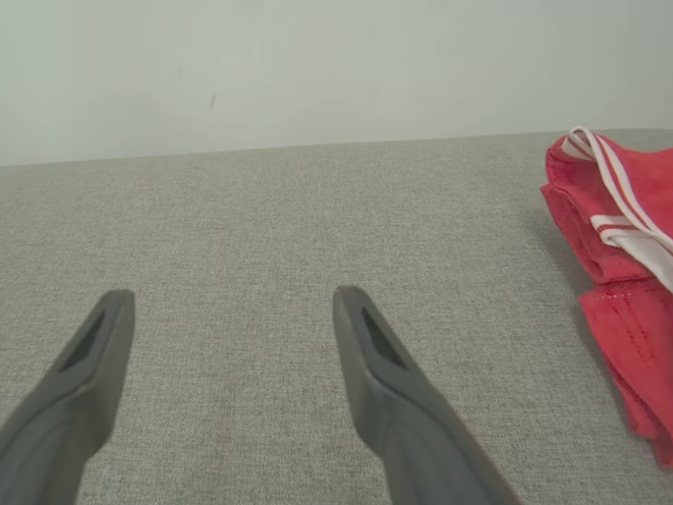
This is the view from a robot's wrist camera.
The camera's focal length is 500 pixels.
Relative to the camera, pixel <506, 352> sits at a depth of 23 cm.
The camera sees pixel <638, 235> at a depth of 23 cm.
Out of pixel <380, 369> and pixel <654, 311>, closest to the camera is pixel <380, 369>.
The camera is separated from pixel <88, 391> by 7 cm.
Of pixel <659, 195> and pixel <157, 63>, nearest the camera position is pixel <659, 195>.
